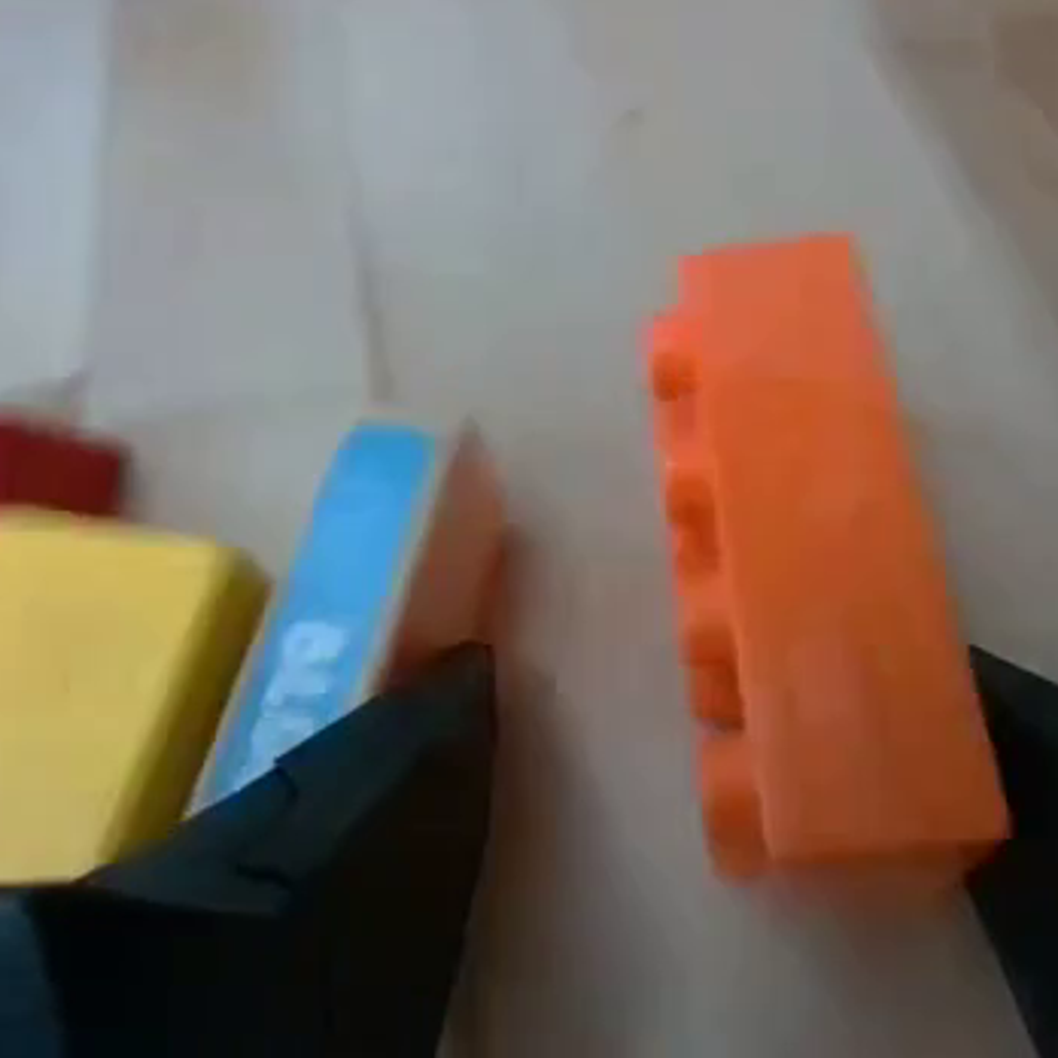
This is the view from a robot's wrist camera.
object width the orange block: 1 inch
